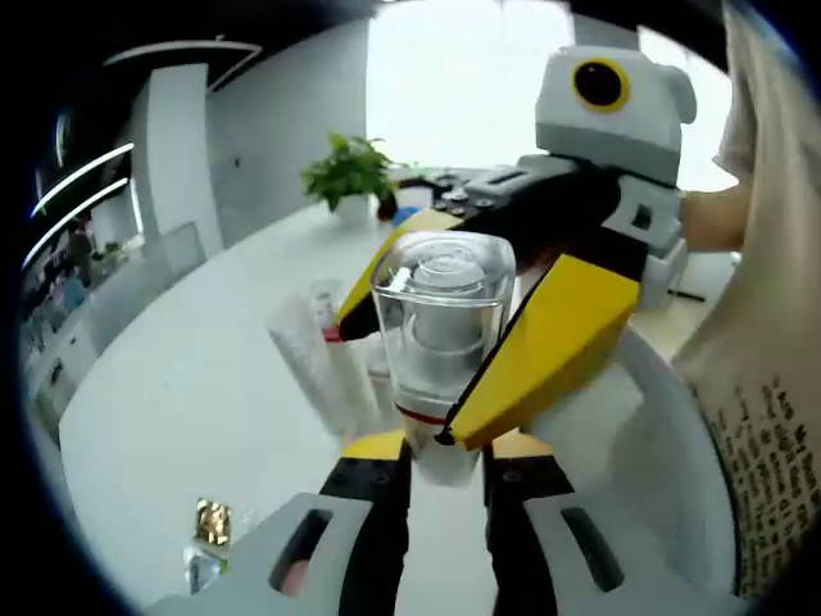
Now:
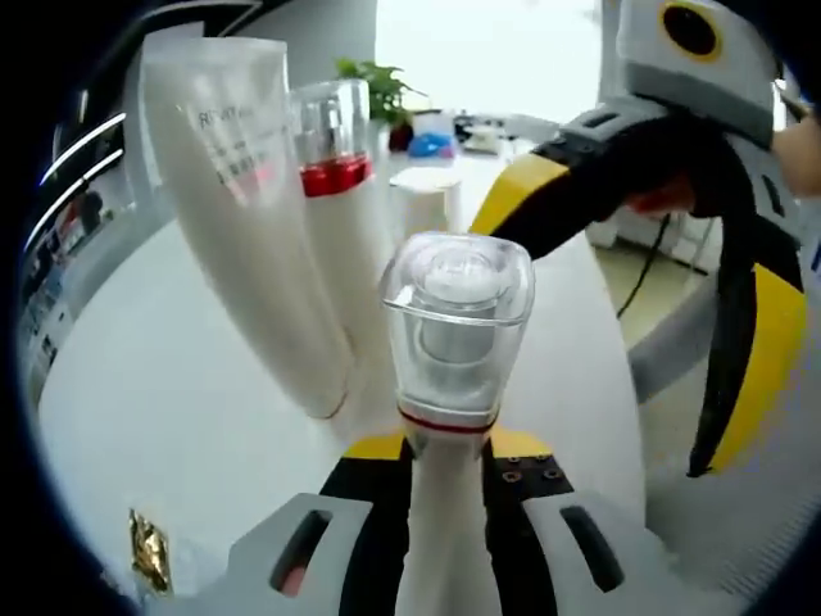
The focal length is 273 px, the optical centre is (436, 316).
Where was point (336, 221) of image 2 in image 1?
[340, 353]
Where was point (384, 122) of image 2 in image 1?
[371, 196]
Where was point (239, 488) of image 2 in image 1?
[288, 476]
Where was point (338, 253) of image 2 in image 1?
[342, 364]
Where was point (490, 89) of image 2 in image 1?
[472, 140]
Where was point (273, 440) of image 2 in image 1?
[308, 450]
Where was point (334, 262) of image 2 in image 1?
[340, 367]
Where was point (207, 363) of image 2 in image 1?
[258, 408]
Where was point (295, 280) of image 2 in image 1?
[327, 382]
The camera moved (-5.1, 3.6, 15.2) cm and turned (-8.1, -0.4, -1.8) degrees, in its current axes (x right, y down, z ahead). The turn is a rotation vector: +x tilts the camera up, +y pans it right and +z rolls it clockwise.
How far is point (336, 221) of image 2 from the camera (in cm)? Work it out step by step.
In image 1: (340, 353)
Lens distortion: too large to triangulate
Estimated depth ≈ 10.2 cm
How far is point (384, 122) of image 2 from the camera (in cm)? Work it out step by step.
In image 1: (371, 196)
Lens distortion: too large to triangulate
Estimated depth ≈ 67.4 cm
